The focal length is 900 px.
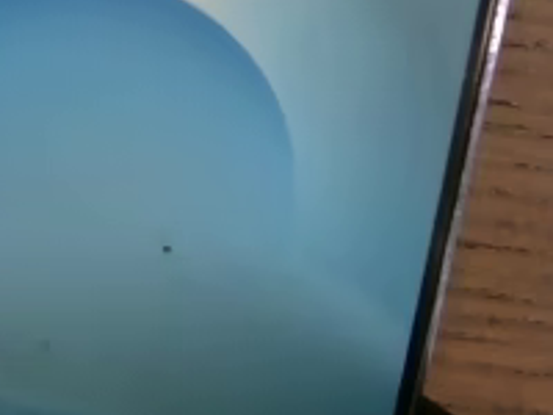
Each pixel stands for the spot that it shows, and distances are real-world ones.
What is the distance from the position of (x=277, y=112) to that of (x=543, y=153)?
0.103 feet

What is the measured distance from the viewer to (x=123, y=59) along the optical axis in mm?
75

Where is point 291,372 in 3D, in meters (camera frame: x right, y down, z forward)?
(0.001, 0.016, 0.092)

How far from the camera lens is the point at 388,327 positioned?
92mm

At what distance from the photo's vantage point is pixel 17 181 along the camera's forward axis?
7.8cm

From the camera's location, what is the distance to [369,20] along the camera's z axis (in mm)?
79

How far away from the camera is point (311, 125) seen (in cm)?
8.2

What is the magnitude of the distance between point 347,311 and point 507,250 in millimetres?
22

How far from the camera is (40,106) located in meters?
0.075

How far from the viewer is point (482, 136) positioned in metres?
0.096

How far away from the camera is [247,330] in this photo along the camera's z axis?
89 mm

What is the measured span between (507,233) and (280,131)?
0.032 meters

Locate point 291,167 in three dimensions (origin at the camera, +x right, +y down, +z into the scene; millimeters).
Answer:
(1, -4, 83)

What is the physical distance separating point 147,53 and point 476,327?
0.050 meters

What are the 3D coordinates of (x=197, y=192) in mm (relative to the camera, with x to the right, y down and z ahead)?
(-7, -1, 82)

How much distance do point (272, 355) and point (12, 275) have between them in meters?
0.026

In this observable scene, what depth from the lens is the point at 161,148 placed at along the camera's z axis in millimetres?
79
